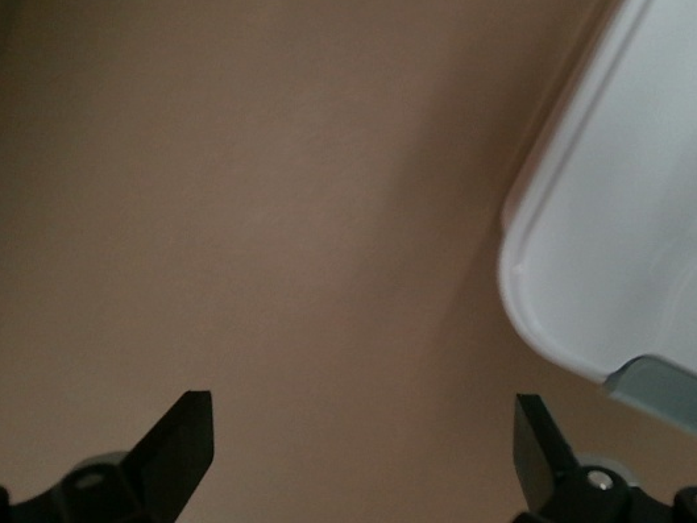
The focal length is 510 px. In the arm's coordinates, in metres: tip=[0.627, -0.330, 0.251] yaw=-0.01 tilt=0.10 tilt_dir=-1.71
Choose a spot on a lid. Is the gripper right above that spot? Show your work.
Lid: pixel (658, 194)
Spot straight below the gripper: (387, 243)
Gap right in the picture ≈ 0.143 m
Gap up in the picture ≈ 0.049 m
Picture right, in the arm's axes = (cos(yaw), sin(yaw)) = (cos(-0.01), sin(-0.01)) = (1.000, -0.010)
Picture up, in the arm's axes = (-sin(yaw), cos(yaw)) = (0.010, 1.000)
Move = gap right × picture right + gap up × picture up = 0.143 × (1.000, -0.010) + 0.049 × (0.010, 1.000) = (0.143, 0.048) m
Goal = tip + move = (0.627, -0.330) + (0.143, 0.048) = (0.770, -0.282) m
Distance to move = √(0.143² + 0.048²) = 0.151 m
Lined up (within 0.02 m)? 0.151 ≥ 0.02, so no
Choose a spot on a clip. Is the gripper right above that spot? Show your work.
Clip: pixel (667, 391)
Spot straight below the gripper: (387, 243)
Gap right in the picture ≈ 0.154 m
Gap up in the picture ≈ -0.057 m
Picture right, in the arm's axes = (cos(yaw), sin(yaw)) = (cos(-0.01), sin(-0.01)) = (1.000, -0.010)
Picture up, in the arm's axes = (-sin(yaw), cos(yaw)) = (0.010, 1.000)
Move = gap right × picture right + gap up × picture up = 0.154 × (1.000, -0.010) + (-0.057) × (0.010, 1.000) = (0.153, -0.059) m
Goal = tip + move = (0.627, -0.330) + (0.153, -0.059) = (0.780, -0.389) m
Distance to move = √(0.153² + (-0.059)²) = 0.164 m
Lined up (within 0.02 m)? 0.164 ≥ 0.02, so no
